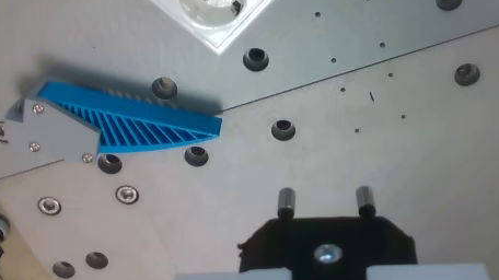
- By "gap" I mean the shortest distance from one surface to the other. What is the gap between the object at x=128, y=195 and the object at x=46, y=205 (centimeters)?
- 4.6 cm
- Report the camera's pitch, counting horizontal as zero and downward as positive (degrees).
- 59°
